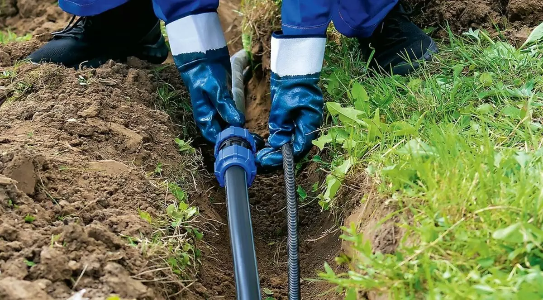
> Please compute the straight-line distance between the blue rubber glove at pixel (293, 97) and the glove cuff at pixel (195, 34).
0.2 meters.
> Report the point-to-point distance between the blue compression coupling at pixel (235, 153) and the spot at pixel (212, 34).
0.3 meters.
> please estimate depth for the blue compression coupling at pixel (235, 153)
1.3 meters.
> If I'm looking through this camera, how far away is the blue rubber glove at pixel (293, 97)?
1.4 meters.
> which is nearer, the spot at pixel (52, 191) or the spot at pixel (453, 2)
The spot at pixel (52, 191).
